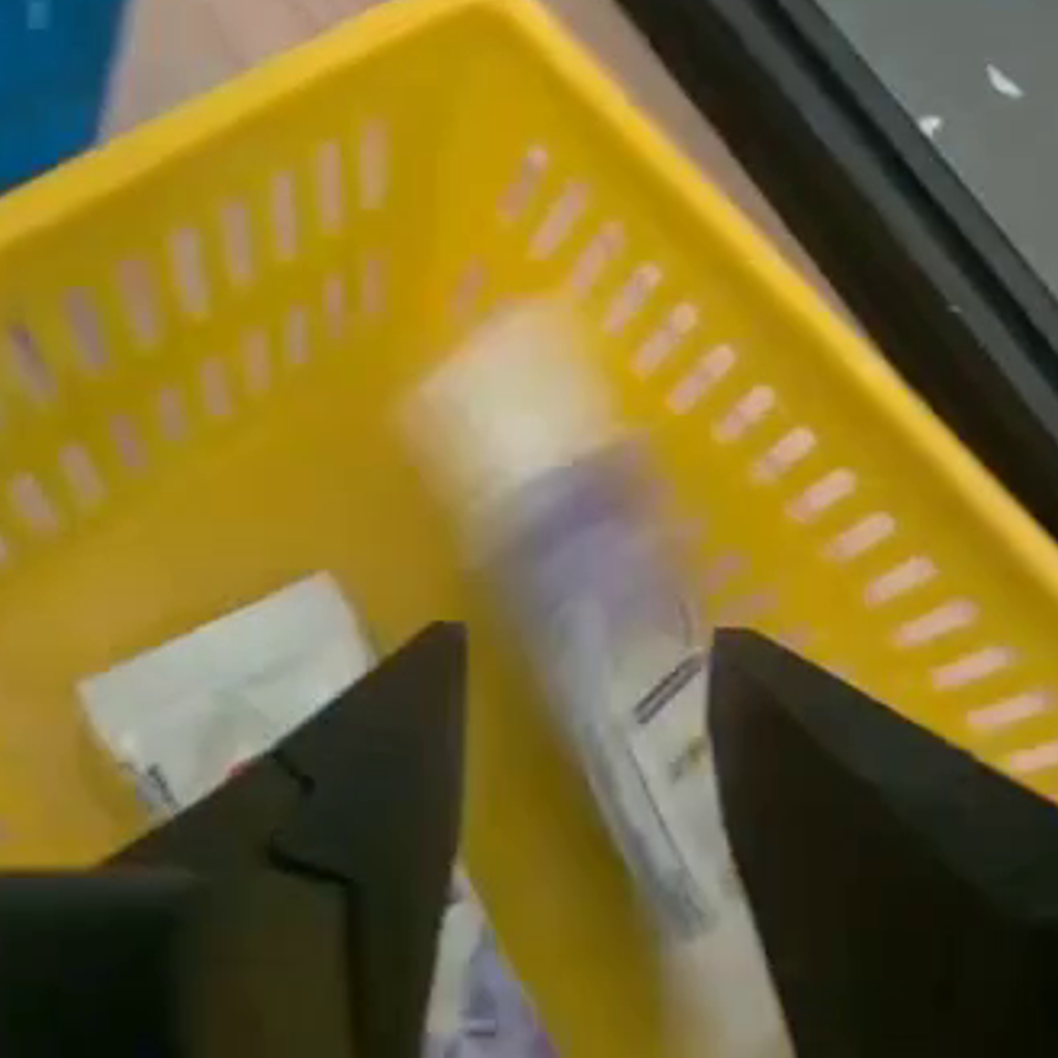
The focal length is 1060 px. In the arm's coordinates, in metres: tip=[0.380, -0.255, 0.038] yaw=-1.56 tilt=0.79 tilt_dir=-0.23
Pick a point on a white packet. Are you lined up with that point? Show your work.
White packet: pixel (217, 689)
Going straight down, the gripper lands at: (514, 733)
Offset right in the picture ≈ -0.041 m
Offset up in the picture ≈ 0.001 m
Picture right, in the arm's axes = (cos(yaw), sin(yaw)) = (cos(-1.56), sin(-1.56)) = (0.011, -1.000)
Picture up, in the arm's axes = (-sin(yaw), cos(yaw)) = (1.000, 0.011)
Move = offset right × picture right + offset up × picture up = -0.041 × (0.011, -1.000) + 0.001 × (1.000, 0.011) = (0.001, 0.041) m
New position = tip + move = (0.380, -0.255) + (0.001, 0.041) = (0.381, -0.214) m
Distance to move = √(0.001² + 0.041²) = 0.041 m
Lined up (within 0.02 m)? 0.041 ≥ 0.02, so no
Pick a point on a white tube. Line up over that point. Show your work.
White tube: pixel (570, 596)
Going straight down, the gripper lands at: (514, 733)
Offset right in the picture ≈ 0.004 m
Offset up in the picture ≈ 0.017 m
Picture right, in the arm's axes = (cos(yaw), sin(yaw)) = (cos(-1.56), sin(-1.56)) = (0.011, -1.000)
Picture up, in the arm's axes = (-sin(yaw), cos(yaw)) = (1.000, 0.011)
Move = offset right × picture right + offset up × picture up = 0.004 × (0.011, -1.000) + 0.017 × (1.000, 0.011) = (0.017, -0.004) m
New position = tip + move = (0.380, -0.255) + (0.017, -0.004) = (0.397, -0.259) m
Distance to move = √(0.017² + (-0.004)²) = 0.017 m
Lined up to begin with (within 0.02 m)? 0.017 < 0.02, so yes
